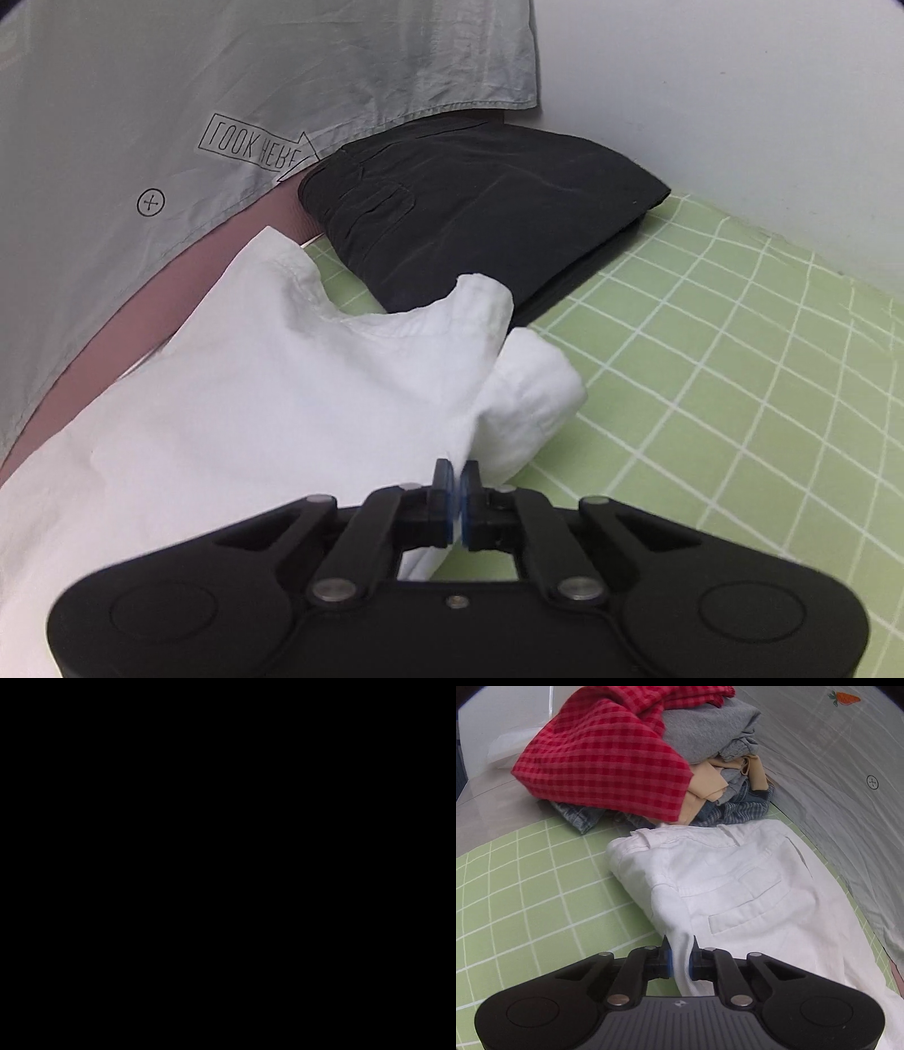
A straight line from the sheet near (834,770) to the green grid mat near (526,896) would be fifty-eight centimetres long.
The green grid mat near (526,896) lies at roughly eighteen centimetres from the camera.
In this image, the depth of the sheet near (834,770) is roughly thirty centimetres.
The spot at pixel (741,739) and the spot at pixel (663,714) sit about twelve centimetres from each other.
